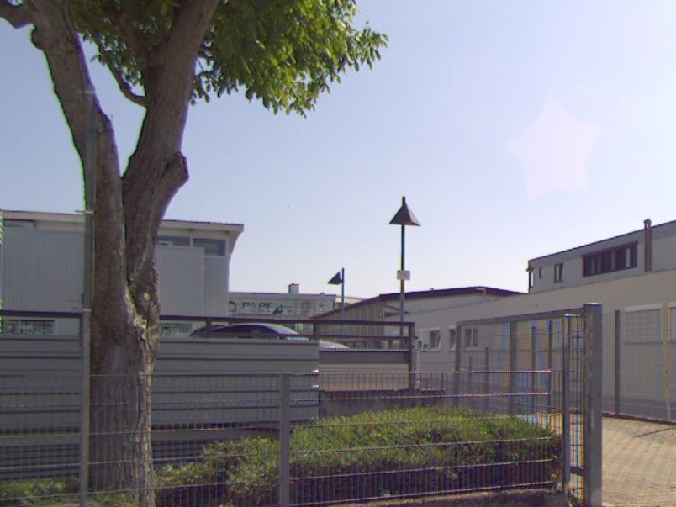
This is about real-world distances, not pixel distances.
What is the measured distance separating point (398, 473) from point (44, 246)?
4656 cm

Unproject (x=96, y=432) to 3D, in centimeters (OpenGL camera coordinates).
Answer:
(-224, -164, -827)

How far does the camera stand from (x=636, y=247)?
62930 mm

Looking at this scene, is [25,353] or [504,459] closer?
[504,459]

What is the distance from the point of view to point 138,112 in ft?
29.5

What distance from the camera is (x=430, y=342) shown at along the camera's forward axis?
4057 cm

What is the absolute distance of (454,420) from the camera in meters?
8.33

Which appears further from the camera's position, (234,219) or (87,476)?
(234,219)

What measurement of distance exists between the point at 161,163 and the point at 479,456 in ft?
13.9

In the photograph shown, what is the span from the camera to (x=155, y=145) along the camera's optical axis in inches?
350

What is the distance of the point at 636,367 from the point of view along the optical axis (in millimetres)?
21002

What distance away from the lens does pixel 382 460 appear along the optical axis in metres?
7.49

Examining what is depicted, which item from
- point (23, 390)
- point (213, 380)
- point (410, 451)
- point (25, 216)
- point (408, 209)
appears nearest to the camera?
point (410, 451)

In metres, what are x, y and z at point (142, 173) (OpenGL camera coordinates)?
(-1.87, 0.74, -8.80)

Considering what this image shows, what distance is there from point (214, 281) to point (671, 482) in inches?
2203

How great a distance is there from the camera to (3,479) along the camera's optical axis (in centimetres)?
923

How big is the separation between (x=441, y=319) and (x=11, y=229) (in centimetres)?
2598

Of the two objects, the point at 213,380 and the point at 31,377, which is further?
the point at 213,380

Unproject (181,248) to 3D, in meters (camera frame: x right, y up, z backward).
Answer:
(-9.90, 0.19, -57.25)

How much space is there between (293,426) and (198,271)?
4810cm

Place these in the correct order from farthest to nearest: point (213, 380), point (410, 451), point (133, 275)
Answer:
1. point (213, 380)
2. point (133, 275)
3. point (410, 451)

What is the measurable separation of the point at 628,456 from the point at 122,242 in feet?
21.4

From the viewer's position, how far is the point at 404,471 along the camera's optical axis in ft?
24.7
